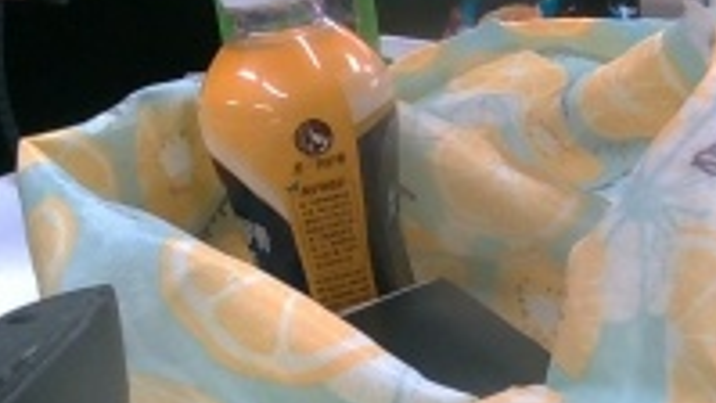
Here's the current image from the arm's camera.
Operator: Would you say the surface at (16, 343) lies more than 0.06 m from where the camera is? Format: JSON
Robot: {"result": true}
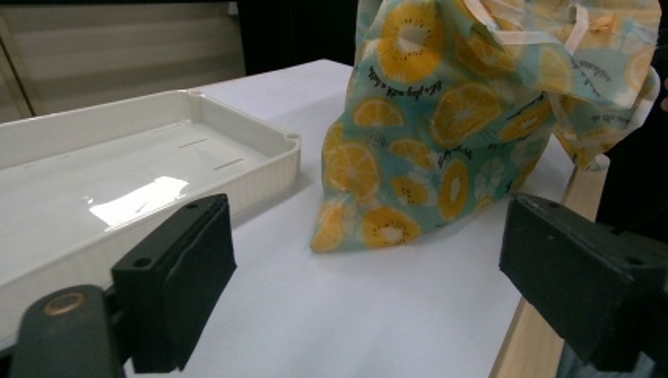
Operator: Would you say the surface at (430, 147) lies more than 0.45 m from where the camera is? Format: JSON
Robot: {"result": false}
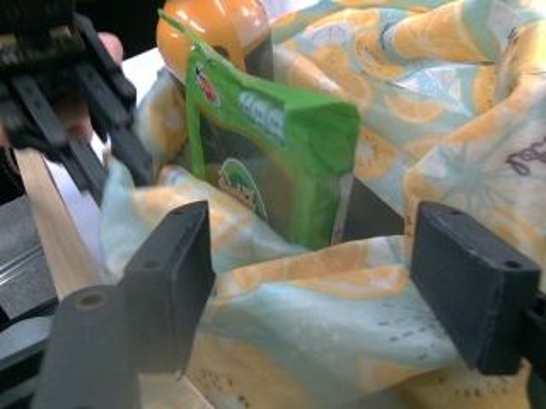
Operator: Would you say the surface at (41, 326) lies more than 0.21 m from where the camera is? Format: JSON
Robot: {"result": true}
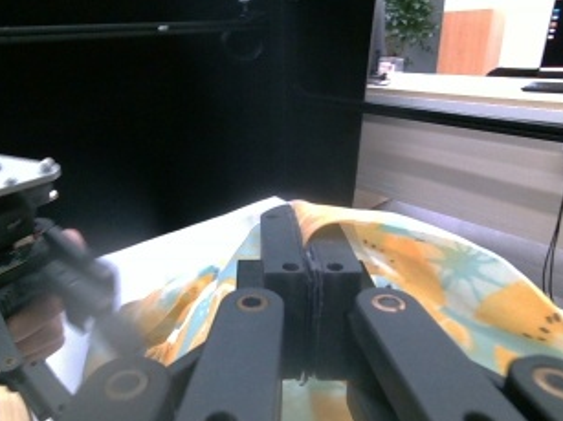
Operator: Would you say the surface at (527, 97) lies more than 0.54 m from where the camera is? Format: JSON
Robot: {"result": true}
